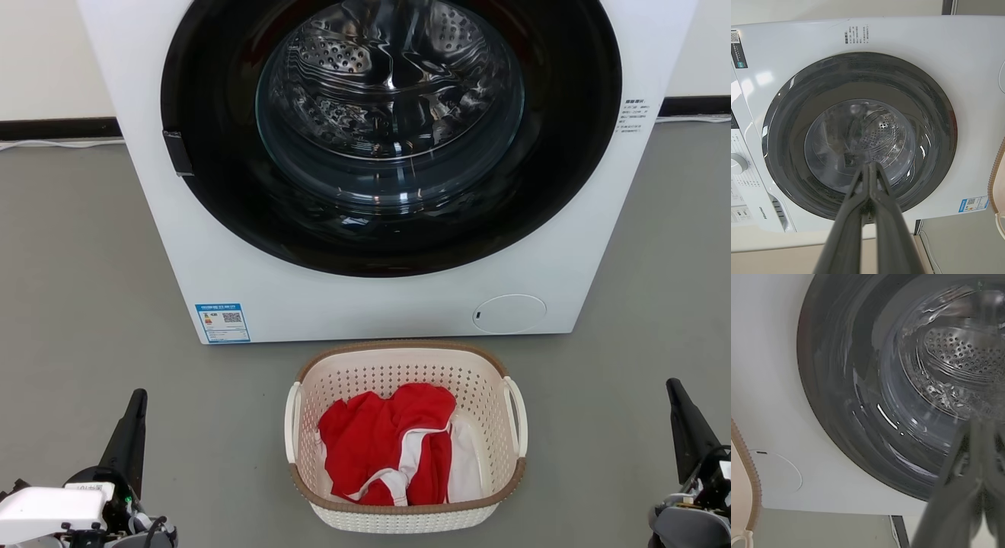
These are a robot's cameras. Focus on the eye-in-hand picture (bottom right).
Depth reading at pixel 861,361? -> 0.496 metres
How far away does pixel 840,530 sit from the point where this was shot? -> 1.149 metres
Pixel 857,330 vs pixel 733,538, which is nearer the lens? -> pixel 857,330
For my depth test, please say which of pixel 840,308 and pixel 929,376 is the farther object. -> pixel 929,376
